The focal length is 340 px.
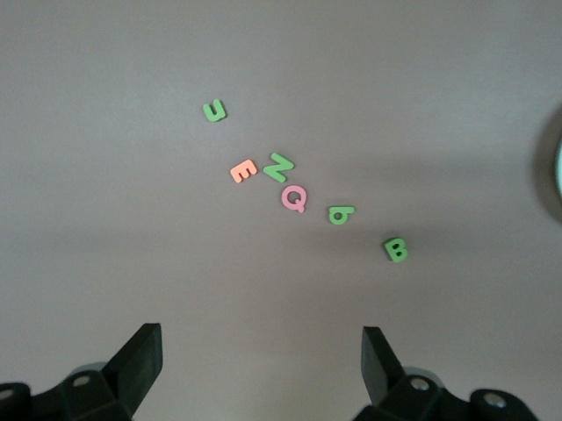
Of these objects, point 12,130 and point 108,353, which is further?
point 108,353

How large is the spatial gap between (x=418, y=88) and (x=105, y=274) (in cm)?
50.0

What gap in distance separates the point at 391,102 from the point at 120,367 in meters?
0.41

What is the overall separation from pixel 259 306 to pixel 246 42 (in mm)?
357

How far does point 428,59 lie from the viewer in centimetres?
41.5

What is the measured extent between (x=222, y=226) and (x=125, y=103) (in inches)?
8.09

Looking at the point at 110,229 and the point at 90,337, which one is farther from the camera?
the point at 90,337

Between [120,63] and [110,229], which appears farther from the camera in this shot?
[110,229]

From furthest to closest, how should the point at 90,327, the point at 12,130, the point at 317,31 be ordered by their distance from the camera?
the point at 90,327, the point at 12,130, the point at 317,31

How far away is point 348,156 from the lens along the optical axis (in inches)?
17.50

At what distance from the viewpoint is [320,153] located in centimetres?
44.5

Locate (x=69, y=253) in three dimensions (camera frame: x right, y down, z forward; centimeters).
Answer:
(-31.2, 5.7, 49.2)

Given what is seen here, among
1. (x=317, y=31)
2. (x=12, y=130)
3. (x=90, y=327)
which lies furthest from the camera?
(x=90, y=327)

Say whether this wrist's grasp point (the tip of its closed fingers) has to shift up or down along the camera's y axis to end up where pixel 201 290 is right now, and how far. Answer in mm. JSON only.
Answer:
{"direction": "down", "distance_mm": 49}

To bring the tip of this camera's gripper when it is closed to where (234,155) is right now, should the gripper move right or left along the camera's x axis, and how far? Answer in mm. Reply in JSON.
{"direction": "left", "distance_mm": 54}

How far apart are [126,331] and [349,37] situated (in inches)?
20.44

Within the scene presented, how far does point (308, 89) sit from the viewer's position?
1.406 feet

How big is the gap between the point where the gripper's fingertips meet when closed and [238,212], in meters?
0.31

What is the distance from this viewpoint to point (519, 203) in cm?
44.8

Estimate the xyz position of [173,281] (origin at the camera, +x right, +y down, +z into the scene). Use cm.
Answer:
(-16.0, 9.7, 49.4)

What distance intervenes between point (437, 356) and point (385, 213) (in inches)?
9.30

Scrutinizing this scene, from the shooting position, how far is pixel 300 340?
0.51 metres

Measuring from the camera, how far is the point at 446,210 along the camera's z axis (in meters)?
0.45

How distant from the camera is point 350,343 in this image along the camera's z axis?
1.653ft

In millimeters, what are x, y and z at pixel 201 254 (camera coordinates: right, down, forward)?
(-117, 58, 483)

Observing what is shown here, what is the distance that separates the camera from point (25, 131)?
456 millimetres

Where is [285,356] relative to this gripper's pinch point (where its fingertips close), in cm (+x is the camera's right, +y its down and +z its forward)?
(1.3, 15.3, 34.9)
